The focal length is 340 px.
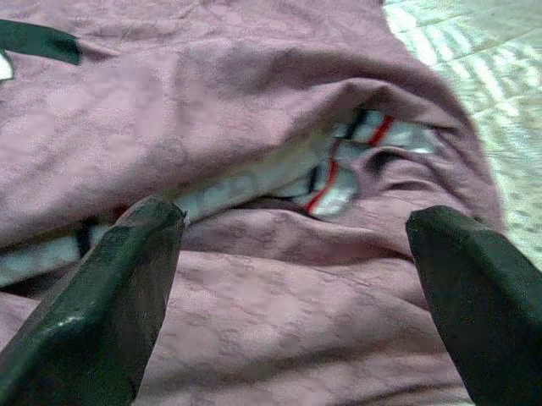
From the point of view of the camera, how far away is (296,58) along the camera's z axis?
0.581 ft

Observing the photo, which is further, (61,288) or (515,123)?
(515,123)

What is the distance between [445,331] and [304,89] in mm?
136

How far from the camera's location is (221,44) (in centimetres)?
16.9

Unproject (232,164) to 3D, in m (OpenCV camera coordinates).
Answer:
(-0.018, -0.017, 0.167)

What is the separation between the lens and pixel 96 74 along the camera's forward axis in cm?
16.5

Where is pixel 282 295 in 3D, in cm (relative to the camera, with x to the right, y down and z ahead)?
(0.5, 4.3, 15.5)

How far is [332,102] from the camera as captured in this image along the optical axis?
18.5 cm

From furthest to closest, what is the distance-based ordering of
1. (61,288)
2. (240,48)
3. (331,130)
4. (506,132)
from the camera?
1. (506,132)
2. (331,130)
3. (240,48)
4. (61,288)

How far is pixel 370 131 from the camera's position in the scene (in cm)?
21.0

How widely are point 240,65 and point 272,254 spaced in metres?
0.097

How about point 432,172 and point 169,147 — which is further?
point 432,172

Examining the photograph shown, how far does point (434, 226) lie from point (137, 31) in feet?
1.258

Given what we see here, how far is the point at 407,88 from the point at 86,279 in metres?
0.194

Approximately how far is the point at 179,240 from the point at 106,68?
4.49 inches

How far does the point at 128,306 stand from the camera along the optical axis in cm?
6.4

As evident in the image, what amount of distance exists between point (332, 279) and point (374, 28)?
1.223ft

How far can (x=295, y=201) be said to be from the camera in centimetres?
22.5

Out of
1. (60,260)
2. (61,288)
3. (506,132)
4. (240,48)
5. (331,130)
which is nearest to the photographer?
(61,288)

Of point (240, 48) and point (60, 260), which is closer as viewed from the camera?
point (60, 260)

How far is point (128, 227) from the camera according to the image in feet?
0.243

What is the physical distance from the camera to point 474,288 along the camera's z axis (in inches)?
2.79

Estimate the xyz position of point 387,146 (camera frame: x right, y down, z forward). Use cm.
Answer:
(7.1, -3.3, 20.9)
